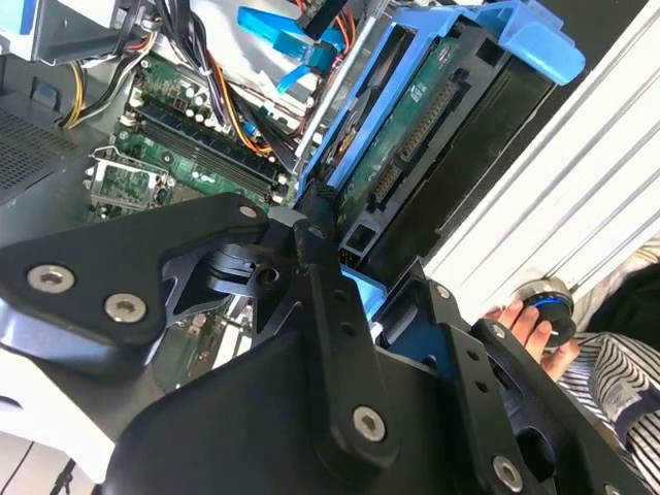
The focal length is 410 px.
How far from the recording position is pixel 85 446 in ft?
0.204

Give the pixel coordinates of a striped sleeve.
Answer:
(607, 370)

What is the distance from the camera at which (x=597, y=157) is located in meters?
0.396

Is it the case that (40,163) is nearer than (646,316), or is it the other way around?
(40,163)

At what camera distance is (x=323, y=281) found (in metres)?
0.096

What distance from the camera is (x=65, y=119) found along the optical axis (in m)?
0.362

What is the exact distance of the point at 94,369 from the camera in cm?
6.4

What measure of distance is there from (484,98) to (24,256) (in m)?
0.111

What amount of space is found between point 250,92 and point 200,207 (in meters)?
0.245

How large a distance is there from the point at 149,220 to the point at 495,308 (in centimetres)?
48.7

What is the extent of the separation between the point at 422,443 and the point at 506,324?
1.440 feet

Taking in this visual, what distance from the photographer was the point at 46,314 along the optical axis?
0.061 m

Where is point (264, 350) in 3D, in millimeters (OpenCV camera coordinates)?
(-12, 21, 79)

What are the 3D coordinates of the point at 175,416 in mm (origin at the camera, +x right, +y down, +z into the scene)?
(-22, 25, 60)

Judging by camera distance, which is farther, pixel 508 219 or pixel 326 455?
pixel 508 219

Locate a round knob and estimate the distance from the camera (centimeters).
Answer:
(547, 304), 45.8 centimeters

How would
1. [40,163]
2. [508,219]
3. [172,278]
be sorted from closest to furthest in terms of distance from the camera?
[172,278], [40,163], [508,219]

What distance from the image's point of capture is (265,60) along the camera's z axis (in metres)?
0.362

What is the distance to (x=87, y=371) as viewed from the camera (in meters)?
0.064
